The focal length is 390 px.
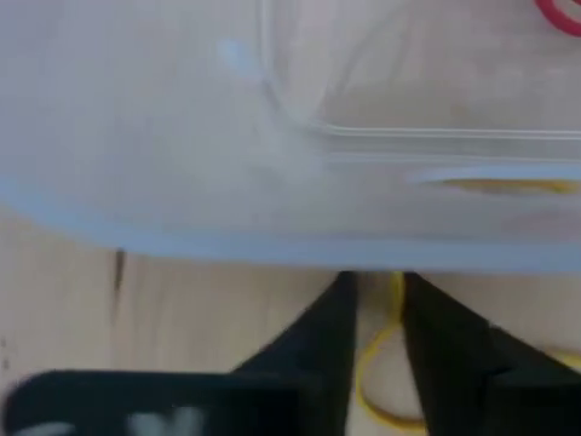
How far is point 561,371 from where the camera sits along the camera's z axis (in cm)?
5.3

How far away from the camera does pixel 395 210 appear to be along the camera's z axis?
0.106 metres

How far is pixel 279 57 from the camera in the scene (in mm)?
105

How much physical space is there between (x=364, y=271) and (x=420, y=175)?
0.098 feet

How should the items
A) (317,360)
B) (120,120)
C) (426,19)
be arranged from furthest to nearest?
(120,120) → (426,19) → (317,360)

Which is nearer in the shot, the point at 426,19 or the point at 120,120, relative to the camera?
the point at 426,19

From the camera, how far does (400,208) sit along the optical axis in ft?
0.347

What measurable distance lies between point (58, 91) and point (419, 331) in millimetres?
119

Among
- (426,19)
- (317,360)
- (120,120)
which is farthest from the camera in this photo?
(120,120)

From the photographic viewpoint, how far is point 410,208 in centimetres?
10.5

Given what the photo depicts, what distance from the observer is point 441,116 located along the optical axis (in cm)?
9.8

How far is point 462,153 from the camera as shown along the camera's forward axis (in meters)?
0.098

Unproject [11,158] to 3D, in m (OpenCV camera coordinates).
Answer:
(-0.083, -0.018, 0.126)

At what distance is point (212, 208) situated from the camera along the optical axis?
0.119m

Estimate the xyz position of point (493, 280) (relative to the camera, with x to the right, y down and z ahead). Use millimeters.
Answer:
(52, 16, 96)

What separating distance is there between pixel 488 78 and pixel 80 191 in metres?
0.120

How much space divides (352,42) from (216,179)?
5.3 centimetres

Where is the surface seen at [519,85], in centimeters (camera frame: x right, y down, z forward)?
(5.6, -3.3, 9.1)

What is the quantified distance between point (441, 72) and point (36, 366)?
0.138 m

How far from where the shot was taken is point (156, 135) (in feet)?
0.388

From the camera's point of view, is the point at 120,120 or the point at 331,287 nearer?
the point at 331,287

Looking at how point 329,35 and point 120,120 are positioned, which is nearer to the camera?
point 329,35
